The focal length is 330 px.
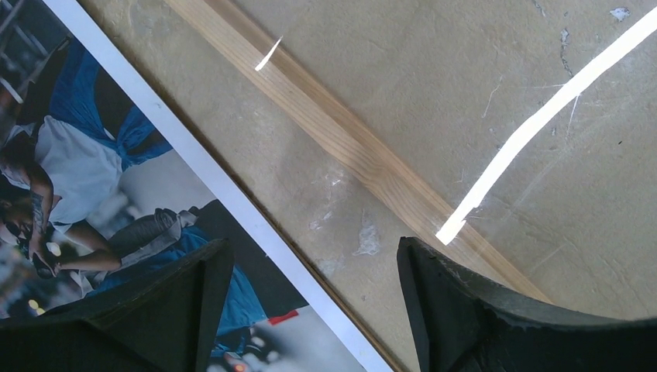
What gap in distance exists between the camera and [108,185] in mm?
216

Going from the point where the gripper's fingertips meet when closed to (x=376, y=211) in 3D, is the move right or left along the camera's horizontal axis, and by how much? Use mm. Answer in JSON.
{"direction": "right", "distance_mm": 32}

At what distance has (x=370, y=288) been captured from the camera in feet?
0.67

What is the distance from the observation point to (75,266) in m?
0.24

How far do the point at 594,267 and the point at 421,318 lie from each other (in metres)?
0.12

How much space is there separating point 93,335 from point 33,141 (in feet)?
0.74

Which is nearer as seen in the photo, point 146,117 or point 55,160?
point 146,117

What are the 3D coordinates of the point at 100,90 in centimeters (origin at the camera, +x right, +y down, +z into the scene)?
(-13.8, -5.8, 19.5)

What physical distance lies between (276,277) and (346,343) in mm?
63

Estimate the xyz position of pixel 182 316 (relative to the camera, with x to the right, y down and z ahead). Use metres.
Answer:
(-0.045, 0.038, 0.098)

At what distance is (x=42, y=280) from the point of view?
0.26 m

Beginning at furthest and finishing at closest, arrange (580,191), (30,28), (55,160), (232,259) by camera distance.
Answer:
(55,160) → (30,28) → (580,191) → (232,259)

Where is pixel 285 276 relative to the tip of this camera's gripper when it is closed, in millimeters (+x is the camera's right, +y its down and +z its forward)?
(-22, 30, 62)

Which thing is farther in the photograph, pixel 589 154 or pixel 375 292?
pixel 375 292

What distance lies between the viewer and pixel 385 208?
0.19 m

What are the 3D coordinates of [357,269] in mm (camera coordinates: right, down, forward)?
(15, 49, 202)

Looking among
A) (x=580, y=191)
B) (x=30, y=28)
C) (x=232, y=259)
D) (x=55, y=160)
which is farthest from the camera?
(x=55, y=160)

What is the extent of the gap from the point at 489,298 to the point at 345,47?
134 millimetres

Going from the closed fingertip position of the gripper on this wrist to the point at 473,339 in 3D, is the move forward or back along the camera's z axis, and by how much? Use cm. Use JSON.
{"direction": "back", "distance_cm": 7.1}

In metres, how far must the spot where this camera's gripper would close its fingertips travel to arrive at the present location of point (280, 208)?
0.06

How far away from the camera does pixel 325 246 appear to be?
20.2 centimetres

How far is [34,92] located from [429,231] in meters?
0.26

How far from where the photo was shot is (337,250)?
0.20m

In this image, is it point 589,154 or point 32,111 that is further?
point 32,111

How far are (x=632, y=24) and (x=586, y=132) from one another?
4.7 cm

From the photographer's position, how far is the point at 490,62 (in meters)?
0.16

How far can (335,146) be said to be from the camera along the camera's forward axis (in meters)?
0.18
